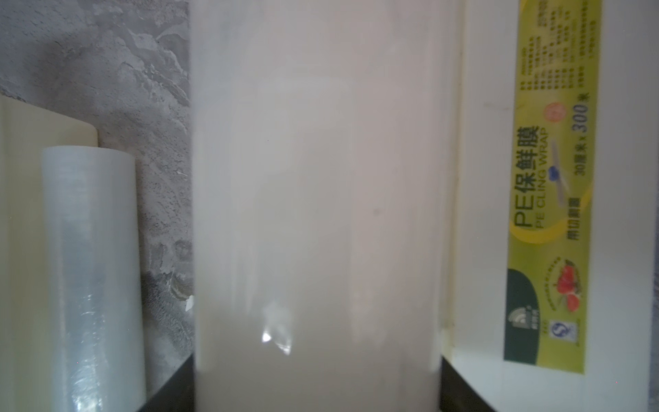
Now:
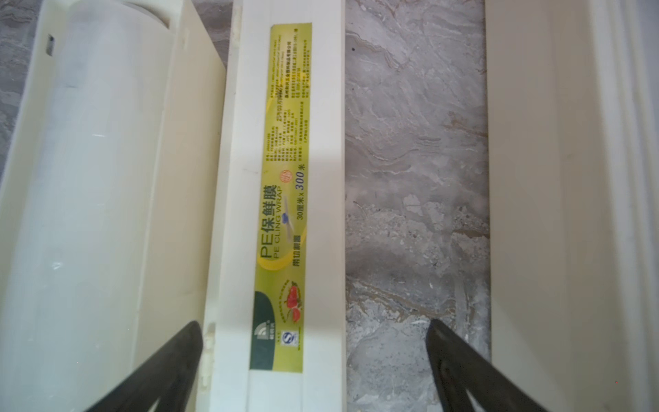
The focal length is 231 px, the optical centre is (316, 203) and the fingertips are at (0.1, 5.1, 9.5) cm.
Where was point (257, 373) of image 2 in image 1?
[514, 366]
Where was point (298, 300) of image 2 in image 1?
[576, 284]
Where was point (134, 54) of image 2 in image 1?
out of view
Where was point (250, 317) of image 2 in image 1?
[502, 299]
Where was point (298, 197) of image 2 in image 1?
[578, 143]
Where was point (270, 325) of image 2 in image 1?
[531, 312]
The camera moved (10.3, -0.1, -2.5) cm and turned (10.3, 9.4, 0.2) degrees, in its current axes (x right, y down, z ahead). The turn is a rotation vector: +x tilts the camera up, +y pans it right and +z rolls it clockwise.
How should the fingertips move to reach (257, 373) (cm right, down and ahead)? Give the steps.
In image 1: (514, 366)
Lens distortion: small
Without the rotation = (514, 366) rotated by (-10.3, -9.4, -0.2) degrees = (479, 410)
Parallax in x = 479 - 257 = 222 px
Pixels from centre = 479 - 316 = 163 px
Depth = (focal length * move right - pixels from centre * move ahead) / parallax = (231 * 10.3 - 163 * (-2.5)) / 222 = (2379.3 - (-407.5)) / 222 = 2786.8 / 222 = 12.6 cm
Right of the camera ~ -3.2 cm
Down from the camera ~ 8.7 cm
Offset = (right, down, depth) - fingertips = (-3.2, 8.7, 12.6) - (0.1, 5.1, 9.5) = (-3.3, 3.6, 3.1) cm
Is that point where the fingertips would close? no
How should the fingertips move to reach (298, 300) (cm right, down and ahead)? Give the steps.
In image 1: (576, 284)
Lens distortion: small
Without the rotation = (576, 284) rotated by (-10.3, -9.4, -0.2) degrees = (518, 316)
Parallax in x = 518 - 298 = 220 px
Pixels from centre = 518 - 316 = 202 px
Depth = (focal length * move right - pixels from centre * move ahead) / parallax = (231 * 10.3 - 202 * (-2.5)) / 220 = (2379.3 - (-505)) / 220 = 2884.3 / 220 = 13.1 cm
Right of the camera ~ -1.0 cm
Down from the camera ~ 5.2 cm
Offset = (right, down, depth) - fingertips = (-1.0, 5.2, 13.1) - (0.1, 5.1, 9.5) = (-1.1, 0.1, 3.6) cm
Is that point where the fingertips would close? no
